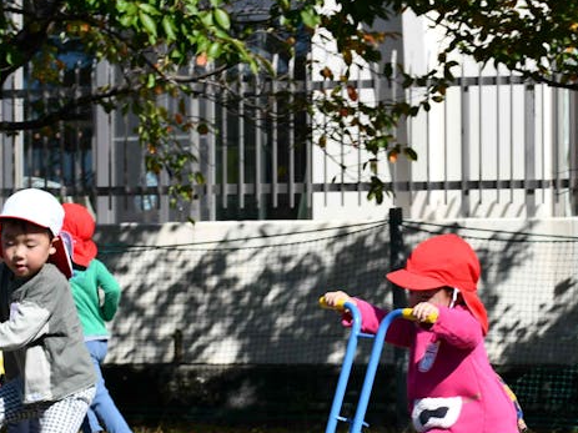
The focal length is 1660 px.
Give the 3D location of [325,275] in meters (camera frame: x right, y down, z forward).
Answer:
(0.32, 0.51, 14.56)

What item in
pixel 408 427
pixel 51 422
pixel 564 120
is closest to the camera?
pixel 51 422

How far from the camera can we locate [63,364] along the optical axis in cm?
694

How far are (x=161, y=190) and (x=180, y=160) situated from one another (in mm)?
350

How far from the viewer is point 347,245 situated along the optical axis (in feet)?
47.5

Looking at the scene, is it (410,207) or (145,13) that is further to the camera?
(410,207)

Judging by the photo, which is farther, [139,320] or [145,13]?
[139,320]

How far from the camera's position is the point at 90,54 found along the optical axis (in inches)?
617

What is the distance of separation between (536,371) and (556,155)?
7.33 ft

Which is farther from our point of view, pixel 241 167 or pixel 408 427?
pixel 241 167

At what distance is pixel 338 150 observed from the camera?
16960mm

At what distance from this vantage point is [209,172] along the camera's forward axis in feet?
51.7

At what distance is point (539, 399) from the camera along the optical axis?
13650 millimetres

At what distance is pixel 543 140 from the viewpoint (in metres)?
15.0

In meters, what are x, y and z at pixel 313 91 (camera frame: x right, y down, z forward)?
(0.23, -1.12, 15.00)

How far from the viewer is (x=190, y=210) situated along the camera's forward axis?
15.5m

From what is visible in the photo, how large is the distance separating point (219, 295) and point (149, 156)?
5.09ft

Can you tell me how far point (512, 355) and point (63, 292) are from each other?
25.0 ft

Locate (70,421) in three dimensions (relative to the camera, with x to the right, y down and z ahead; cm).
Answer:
(-90, 85, 690)

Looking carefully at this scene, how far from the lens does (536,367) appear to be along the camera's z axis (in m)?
13.8

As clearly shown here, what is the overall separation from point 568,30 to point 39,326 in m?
6.43

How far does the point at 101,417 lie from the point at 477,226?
18.9ft

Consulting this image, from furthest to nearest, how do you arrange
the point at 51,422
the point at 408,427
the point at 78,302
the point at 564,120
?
the point at 564,120 → the point at 408,427 → the point at 78,302 → the point at 51,422
